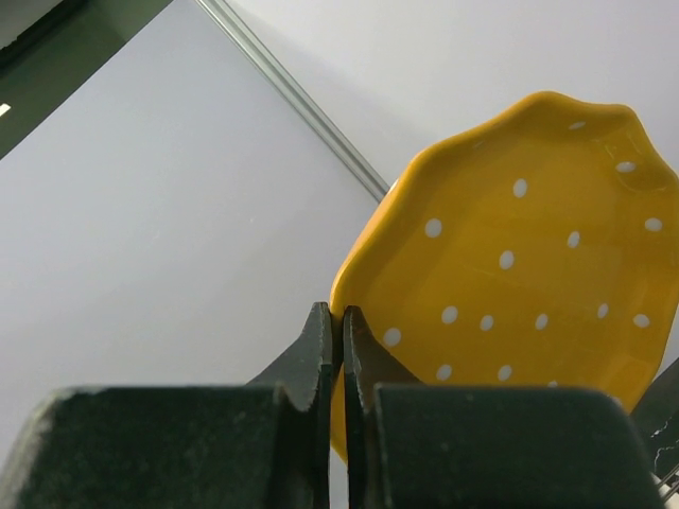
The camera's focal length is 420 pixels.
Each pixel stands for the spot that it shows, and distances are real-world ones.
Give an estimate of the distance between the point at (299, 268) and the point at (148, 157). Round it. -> 33 cm.
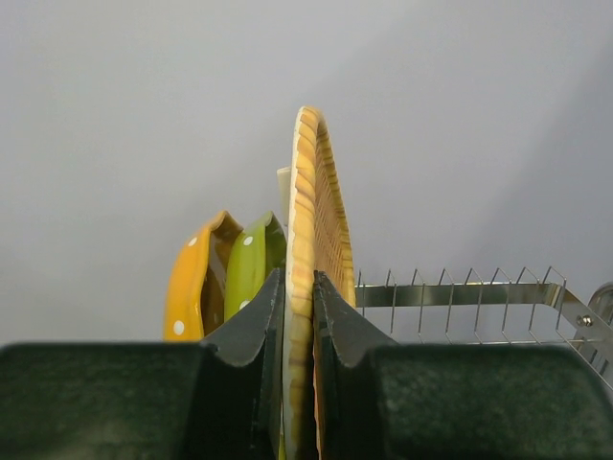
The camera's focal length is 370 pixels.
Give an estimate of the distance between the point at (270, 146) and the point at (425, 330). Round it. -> 36 cm.
